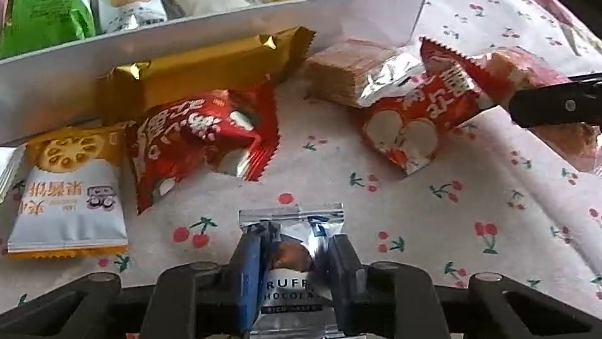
Prompt: If both were the same real size, which would look smaller in the photo: the cracker pack at (355, 71) or the small silver truffle chocolate packet at (292, 232)?
a. the small silver truffle chocolate packet
b. the cracker pack
Response: b

Prompt: Hooking the open pink-lined box at (203, 32) and towing it rightward across the picture would take it which way, toward the centre or away from the centre?
a. away from the centre
b. toward the centre
Response: b

